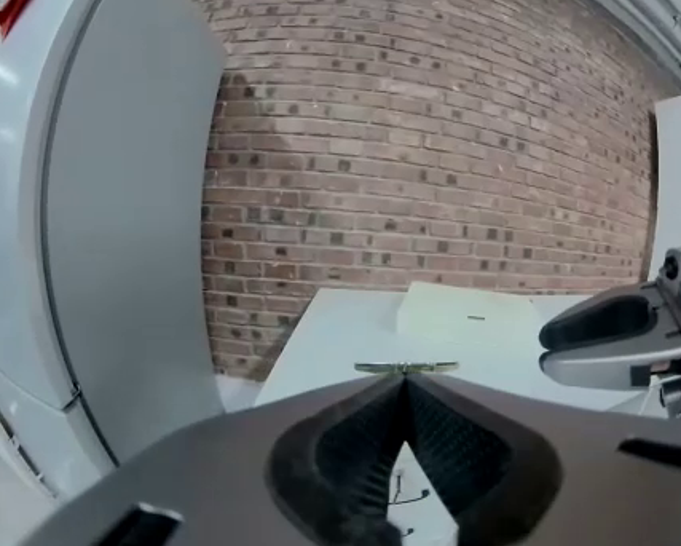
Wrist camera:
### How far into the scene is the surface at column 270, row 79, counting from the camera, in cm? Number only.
67.9

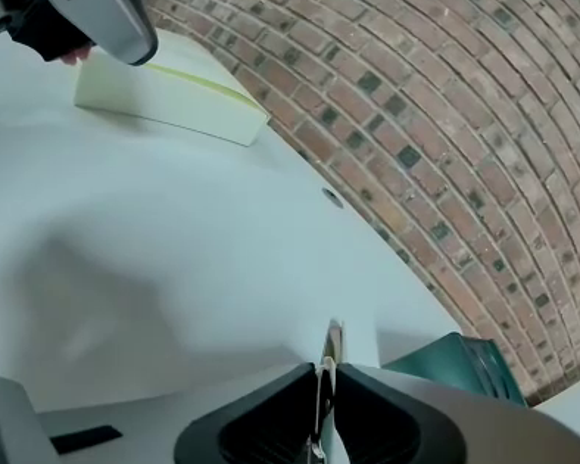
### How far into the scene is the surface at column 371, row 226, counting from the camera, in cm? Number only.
51.0

